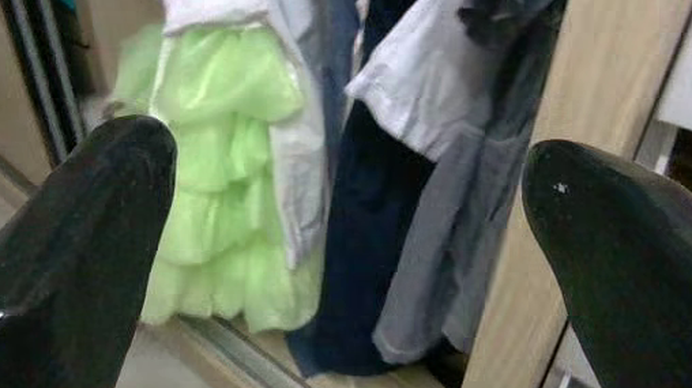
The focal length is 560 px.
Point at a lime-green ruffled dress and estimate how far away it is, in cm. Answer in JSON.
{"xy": [218, 85], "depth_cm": 61.5}
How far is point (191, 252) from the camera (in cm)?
64.4
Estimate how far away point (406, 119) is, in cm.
47.4
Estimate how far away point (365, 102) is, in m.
0.496
